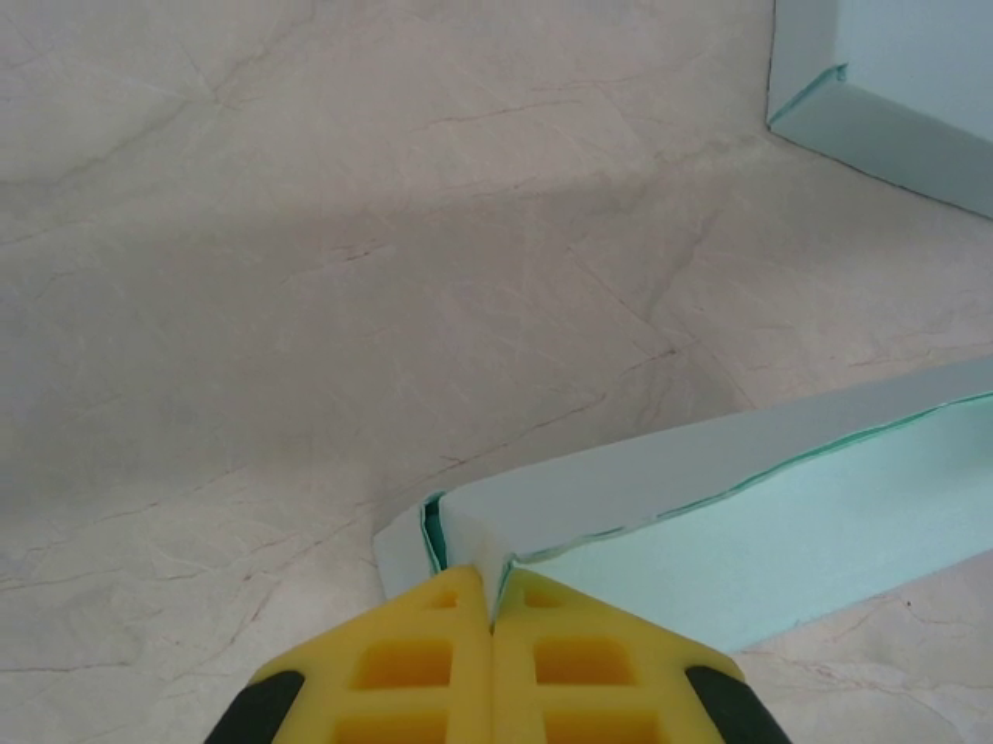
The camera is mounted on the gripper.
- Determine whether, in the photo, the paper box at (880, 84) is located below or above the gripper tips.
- above
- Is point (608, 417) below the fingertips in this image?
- no
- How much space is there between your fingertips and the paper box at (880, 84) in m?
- 0.265 meters
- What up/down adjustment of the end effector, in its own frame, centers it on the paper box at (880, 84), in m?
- 0.071 meters up
